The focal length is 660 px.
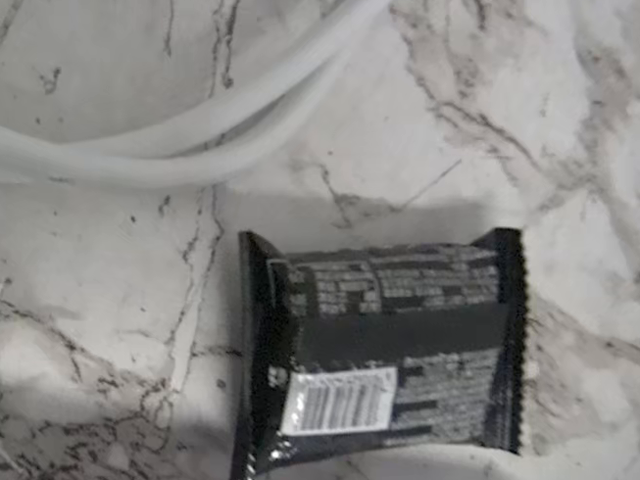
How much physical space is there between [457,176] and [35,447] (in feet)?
0.405

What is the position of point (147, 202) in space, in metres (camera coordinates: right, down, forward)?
(-0.037, -0.008, 0.139)

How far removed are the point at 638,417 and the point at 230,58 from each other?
0.168 meters

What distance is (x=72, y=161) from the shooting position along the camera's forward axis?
4.88 inches

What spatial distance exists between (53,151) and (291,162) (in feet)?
0.189

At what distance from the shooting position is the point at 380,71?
0.565ft

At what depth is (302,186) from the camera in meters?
0.161

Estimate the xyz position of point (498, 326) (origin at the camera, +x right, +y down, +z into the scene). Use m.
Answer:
(0.039, 0.020, 0.175)

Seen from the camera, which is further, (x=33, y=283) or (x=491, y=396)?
(x=491, y=396)

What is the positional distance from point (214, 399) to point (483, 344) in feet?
0.212

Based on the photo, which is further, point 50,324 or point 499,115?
point 499,115

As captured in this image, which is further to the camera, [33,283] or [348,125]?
[348,125]

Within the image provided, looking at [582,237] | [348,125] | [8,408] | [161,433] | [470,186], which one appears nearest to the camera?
[8,408]

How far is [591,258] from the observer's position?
0.719 ft

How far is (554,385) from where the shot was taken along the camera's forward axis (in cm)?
21.5

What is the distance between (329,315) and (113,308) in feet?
0.151

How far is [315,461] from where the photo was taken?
0.169 metres

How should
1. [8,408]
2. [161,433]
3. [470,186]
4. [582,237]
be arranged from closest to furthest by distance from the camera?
[8,408] < [161,433] < [470,186] < [582,237]

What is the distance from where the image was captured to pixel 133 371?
139mm

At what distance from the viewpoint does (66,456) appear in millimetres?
131

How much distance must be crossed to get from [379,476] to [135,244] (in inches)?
3.51

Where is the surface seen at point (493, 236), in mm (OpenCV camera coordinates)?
(39, 0, 181)

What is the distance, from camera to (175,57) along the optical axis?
0.141 meters
